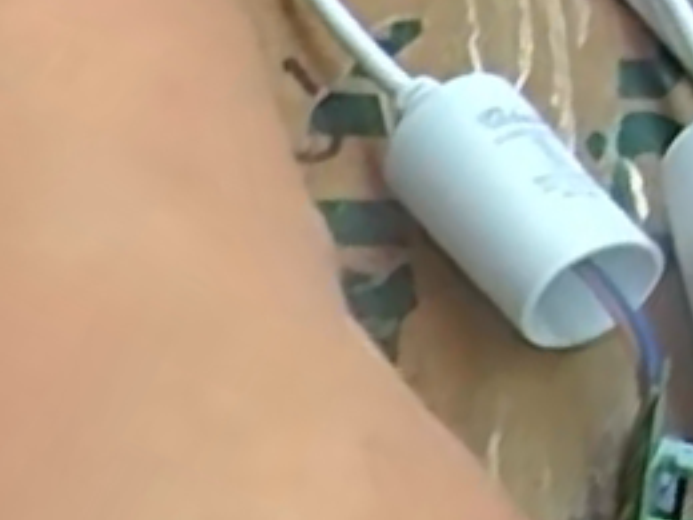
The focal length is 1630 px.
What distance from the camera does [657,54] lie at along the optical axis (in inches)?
12.15

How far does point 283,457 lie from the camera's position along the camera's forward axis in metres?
0.143

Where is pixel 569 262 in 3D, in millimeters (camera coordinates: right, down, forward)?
(35, 0, 252)

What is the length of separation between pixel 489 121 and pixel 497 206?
0.016m

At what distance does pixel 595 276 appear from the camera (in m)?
0.253

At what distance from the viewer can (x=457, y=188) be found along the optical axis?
0.260m

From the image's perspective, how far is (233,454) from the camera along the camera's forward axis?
141 millimetres

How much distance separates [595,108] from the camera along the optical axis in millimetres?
303

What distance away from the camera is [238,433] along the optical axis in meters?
0.142

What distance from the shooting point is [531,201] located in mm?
256

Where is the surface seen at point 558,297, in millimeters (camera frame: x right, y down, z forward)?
(34, 6, 258)

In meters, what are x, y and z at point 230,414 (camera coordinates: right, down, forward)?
(-0.010, 0.013, 0.142)

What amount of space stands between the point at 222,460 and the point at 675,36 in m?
0.190

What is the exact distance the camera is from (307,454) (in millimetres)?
144
